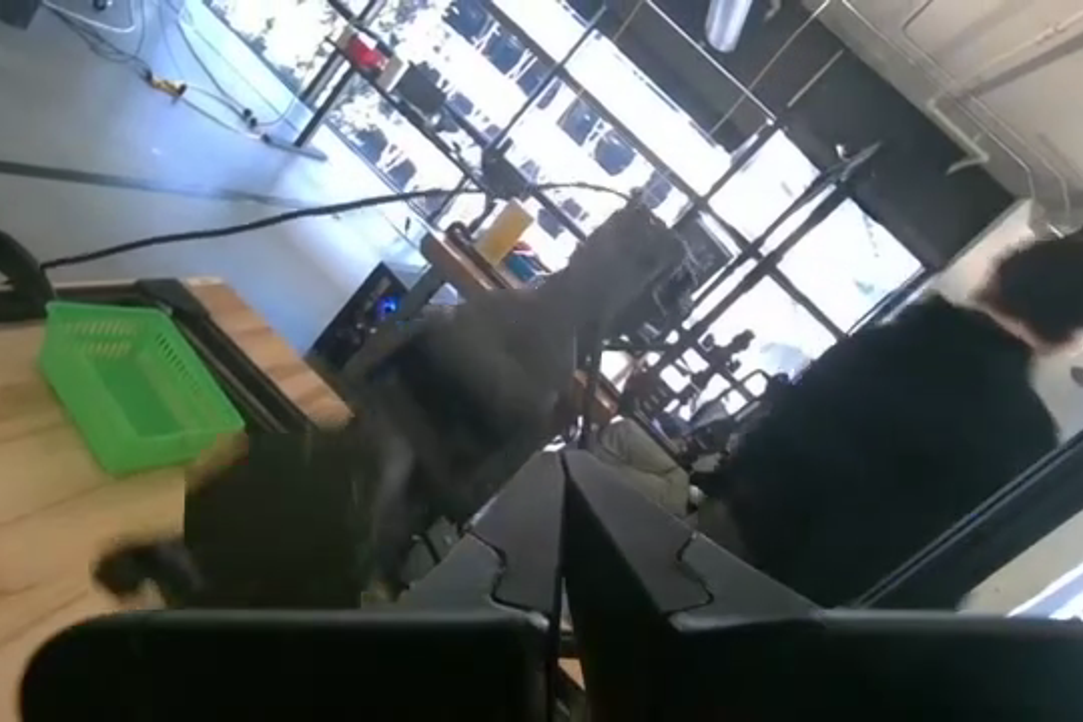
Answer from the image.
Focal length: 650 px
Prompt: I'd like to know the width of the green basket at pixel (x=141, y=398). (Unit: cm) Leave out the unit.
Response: 12.4

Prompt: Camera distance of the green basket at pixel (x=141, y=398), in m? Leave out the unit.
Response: 0.595

